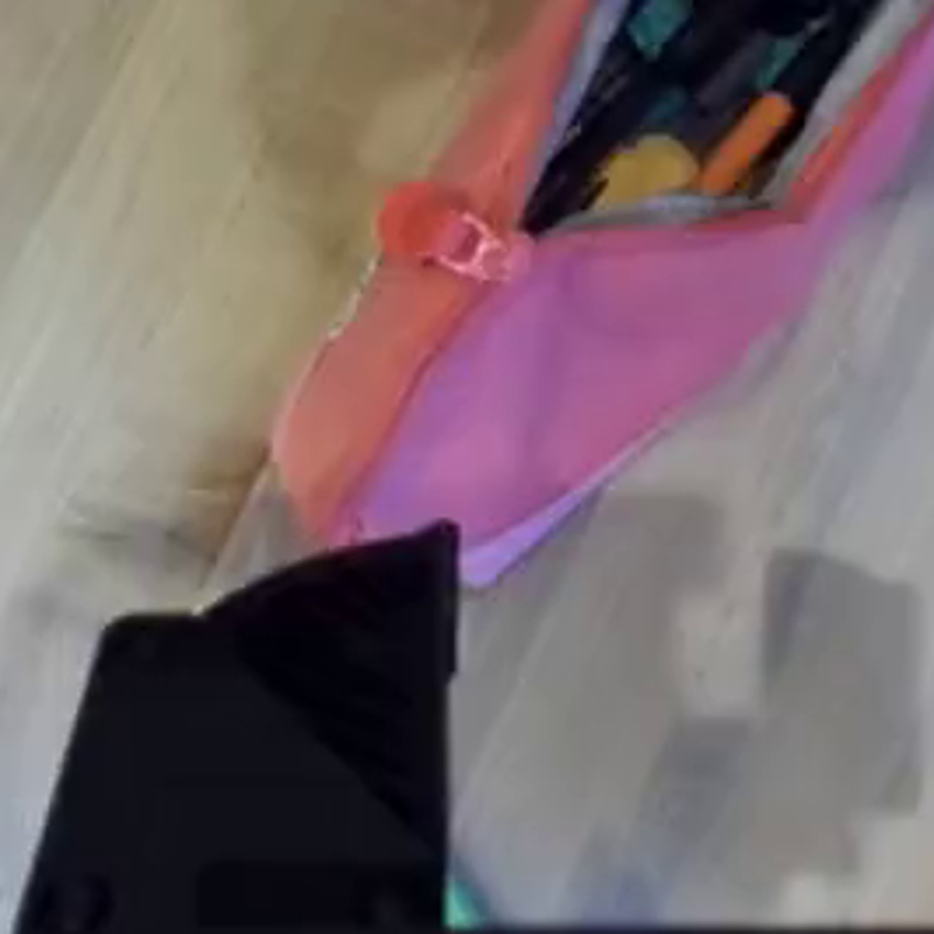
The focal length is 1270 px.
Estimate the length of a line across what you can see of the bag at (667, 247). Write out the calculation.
Actual size: about 9.3 cm
Edges: (479, 106), (775, 329)
Apparent size = sqrt((775 - 479)^2 + (329 - 106)^2) = 371 px
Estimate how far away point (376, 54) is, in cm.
38.0
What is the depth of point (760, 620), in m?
0.366
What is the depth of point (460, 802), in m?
0.357
